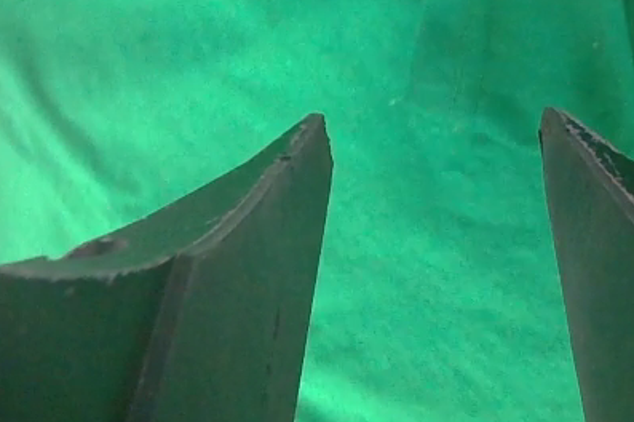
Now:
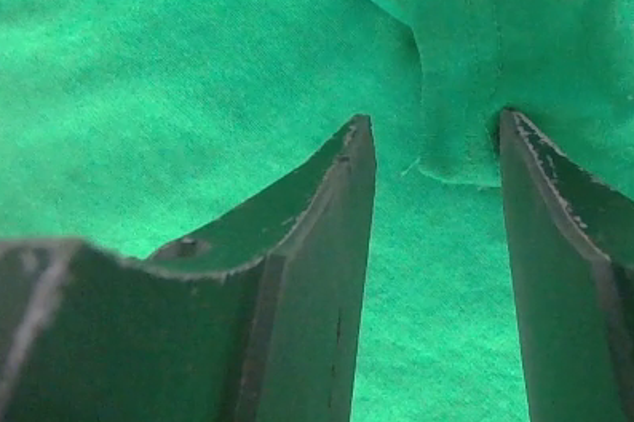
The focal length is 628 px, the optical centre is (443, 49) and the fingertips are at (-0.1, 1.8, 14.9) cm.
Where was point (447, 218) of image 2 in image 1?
[415, 142]
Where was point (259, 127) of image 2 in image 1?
[284, 27]
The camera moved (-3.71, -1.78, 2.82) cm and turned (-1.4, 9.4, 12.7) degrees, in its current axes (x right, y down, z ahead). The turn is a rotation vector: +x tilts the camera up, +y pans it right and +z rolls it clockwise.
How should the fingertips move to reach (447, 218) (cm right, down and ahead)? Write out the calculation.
Same point in image 1: (415, 142)
Lens distortion: small
Without the rotation = (415, 142) rotated by (1.4, -9.4, -12.7) degrees = (331, 143)
Parallax in x = 331 - 447 = -116 px
Pixels from centre = 331 - 443 = -112 px
Depth = (focal length × move right - pixels from centre × move ahead) / parallax = (628 × (-3.71) - (-112) × 2.82) / (-116) = (-2329.88 - (-315.84)) / (-116) = -2014.04 / (-116) = 17.4 cm
Right of the camera = (x - centre x) × depth / focal length = (447 - 443) × 17.4 / 628 = 0.1 cm
Down from the camera = (y - centre y) × depth / focal length = (218 - 49) × 17.4 / 628 = 4.7 cm
From the fingertips = (right, down, depth) - fingertips = (0.1, 4.7, 17.4) - (-0.1, 1.8, 14.9) = (0.2, 2.9, 2.5) cm
Would the fingertips close on that exact spot? no
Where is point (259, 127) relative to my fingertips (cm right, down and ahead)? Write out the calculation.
Same point in image 1: (284, 27)
Lens distortion: small
Without the rotation = (284, 27) rotated by (1.4, -9.4, -12.7) degrees = (166, 59)
Parallax in x = 166 - 259 = -93 px
Pixels from centre = 166 - 443 = -277 px
Depth = (focal length × move right - pixels from centre × move ahead) / parallax = (628 × (-3.71) - (-277) × 2.82) / (-93) = (-2329.88 - (-781.14)) / (-93) = -1548.74 / (-93) = 16.7 cm
Right of the camera = (x - centre x) × depth / focal length = (259 - 443) × 16.7 / 628 = -4.9 cm
Down from the camera = (y - centre y) × depth / focal length = (127 - 49) × 16.7 / 628 = 2.1 cm
From the fingertips = (right, down, depth) - fingertips = (-4.9, 2.1, 16.7) - (-0.1, 1.8, 14.9) = (-4.8, 0.3, 1.8) cm
Would the fingertips close on that exact spot? maybe
